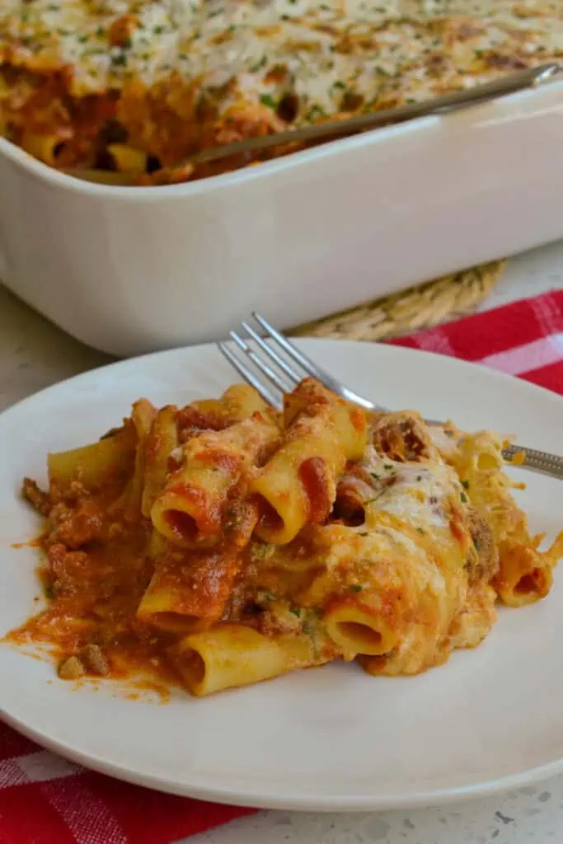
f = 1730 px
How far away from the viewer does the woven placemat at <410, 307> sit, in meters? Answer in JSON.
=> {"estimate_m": 0.753}
